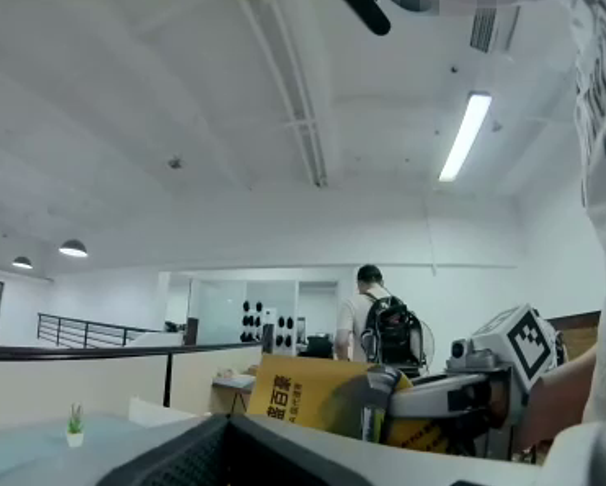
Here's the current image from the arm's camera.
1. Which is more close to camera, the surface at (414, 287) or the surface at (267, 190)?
the surface at (414, 287)
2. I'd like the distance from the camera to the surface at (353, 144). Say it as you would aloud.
three hundred thirty-seven centimetres
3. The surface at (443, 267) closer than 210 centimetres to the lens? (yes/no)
no
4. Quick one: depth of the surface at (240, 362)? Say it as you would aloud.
two hundred fifteen centimetres
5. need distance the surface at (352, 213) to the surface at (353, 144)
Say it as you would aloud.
ninety-eight centimetres
